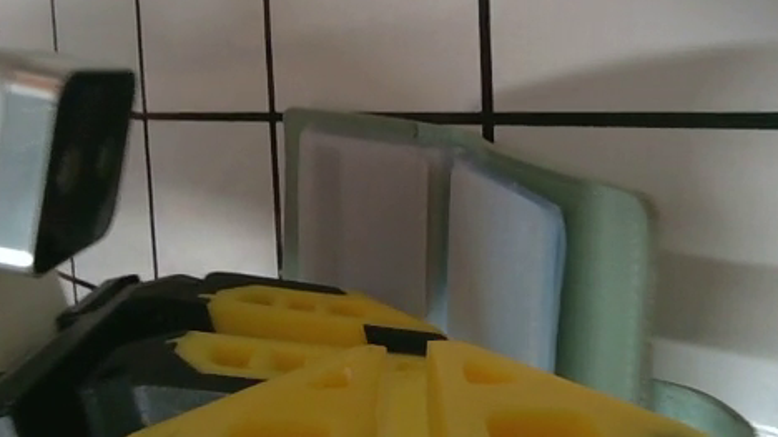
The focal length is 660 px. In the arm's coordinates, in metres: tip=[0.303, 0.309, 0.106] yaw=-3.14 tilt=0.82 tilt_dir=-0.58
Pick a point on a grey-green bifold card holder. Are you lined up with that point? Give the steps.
Grey-green bifold card holder: at (524, 260)
Spot straight below the gripper: (655, 255)
Gap right in the picture ≈ -0.029 m
Gap up in the picture ≈ -0.003 m
Picture right, in the arm's axes = (cos(yaw), sin(yaw)) = (cos(-3.14), sin(-3.14)) = (-1.000, -0.002)
Picture up, in the arm's axes = (-sin(yaw), cos(yaw)) = (0.002, -1.000)
Move = gap right × picture right + gap up × picture up = -0.029 × (-1.000, -0.002) + (-0.003) × (0.002, -1.000) = (0.029, 0.003) m
Target = tip + move = (0.303, 0.309) + (0.029, 0.003) = (0.332, 0.312) m
Distance to move = √(0.029² + 0.003²) = 0.029 m
Lined up (within 0.02 m)? 0.029 ≥ 0.02, so no
